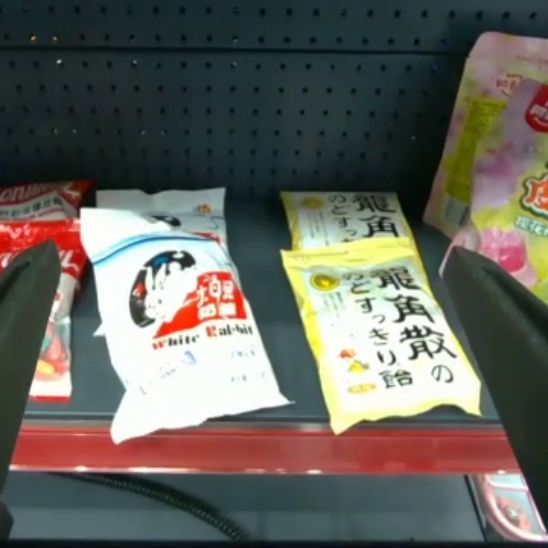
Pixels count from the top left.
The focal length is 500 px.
Does the width of the yellow lozenge bag at column 393, row 364 exceed 5 cm? (yes/no)
yes
